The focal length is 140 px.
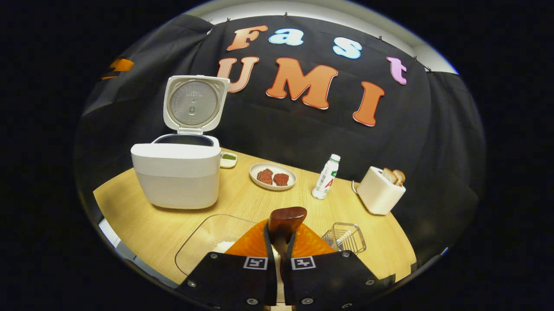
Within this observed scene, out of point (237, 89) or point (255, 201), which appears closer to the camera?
point (255, 201)

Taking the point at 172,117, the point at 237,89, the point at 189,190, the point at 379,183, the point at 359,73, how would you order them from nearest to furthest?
the point at 189,190 → the point at 172,117 → the point at 379,183 → the point at 359,73 → the point at 237,89

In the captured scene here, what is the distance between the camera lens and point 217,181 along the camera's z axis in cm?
29.9

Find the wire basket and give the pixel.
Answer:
(344, 236)

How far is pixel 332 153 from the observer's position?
0.74m

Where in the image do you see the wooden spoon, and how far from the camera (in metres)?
[285, 220], 0.097 metres

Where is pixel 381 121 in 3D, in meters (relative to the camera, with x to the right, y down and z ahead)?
(0.582, -0.237, 0.601)

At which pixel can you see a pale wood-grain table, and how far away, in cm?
(242, 203), 39.7 cm

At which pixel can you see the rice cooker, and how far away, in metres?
(175,175), 0.225 metres

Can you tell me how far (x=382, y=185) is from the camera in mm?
407

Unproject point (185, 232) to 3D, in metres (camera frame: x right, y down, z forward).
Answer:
(-0.216, 0.194, 0.219)

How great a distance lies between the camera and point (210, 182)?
278mm

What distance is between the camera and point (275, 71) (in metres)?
0.62

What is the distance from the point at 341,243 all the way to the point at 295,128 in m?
0.64

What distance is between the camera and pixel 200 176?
25.4 cm

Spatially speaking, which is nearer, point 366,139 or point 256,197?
point 256,197

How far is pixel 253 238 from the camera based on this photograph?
0.10 meters

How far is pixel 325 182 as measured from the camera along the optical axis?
1.517 ft

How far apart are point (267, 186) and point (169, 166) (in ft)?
1.13

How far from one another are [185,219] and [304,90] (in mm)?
781

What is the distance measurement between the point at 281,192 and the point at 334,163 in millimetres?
225
